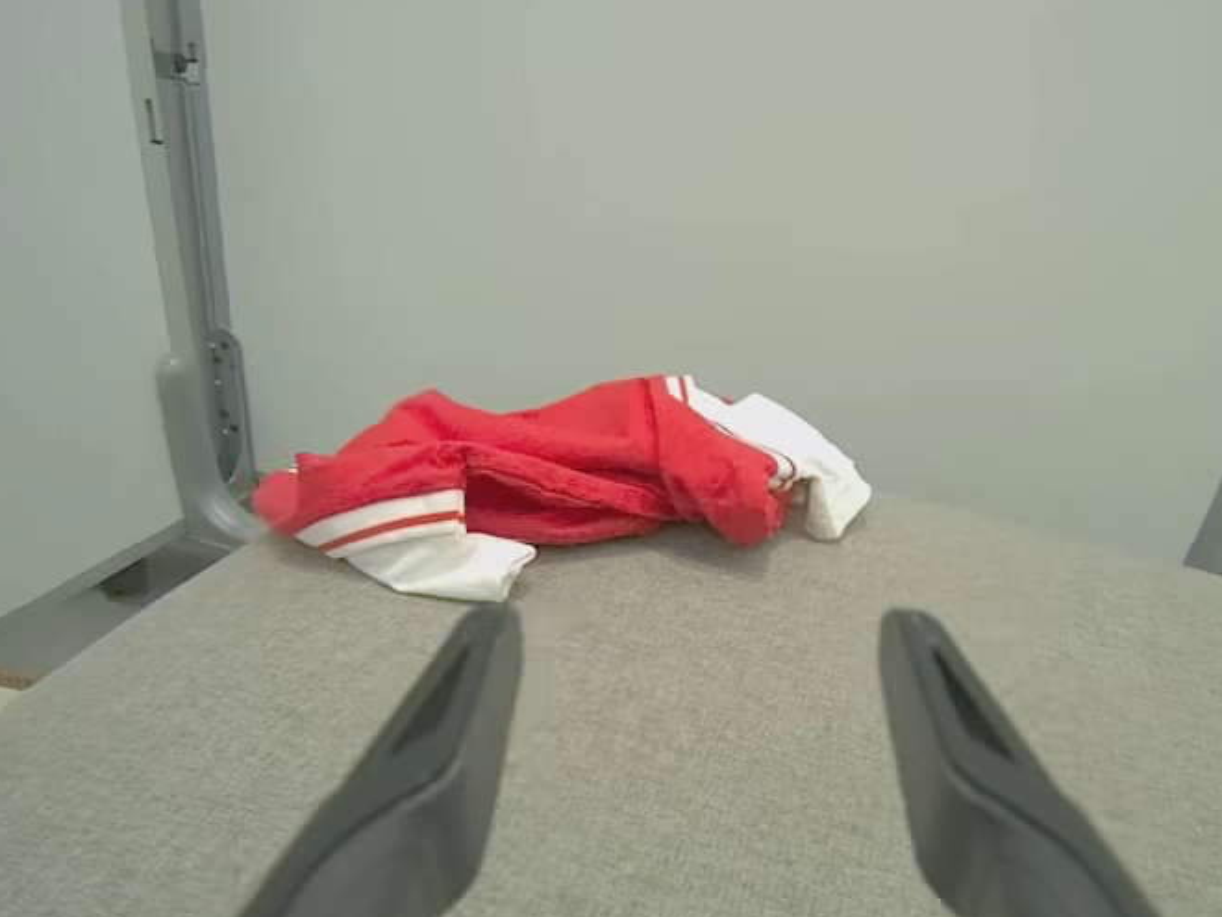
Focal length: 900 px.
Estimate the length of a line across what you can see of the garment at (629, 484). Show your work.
True size ≈ 27.9 cm
Edges: (256, 509), (855, 469)
Size in the image = sqrt((855 - 256)^2 + (509 - 469)^2) = 600 px
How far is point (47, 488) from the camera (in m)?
0.743
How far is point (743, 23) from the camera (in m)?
0.682
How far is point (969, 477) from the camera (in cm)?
78.5
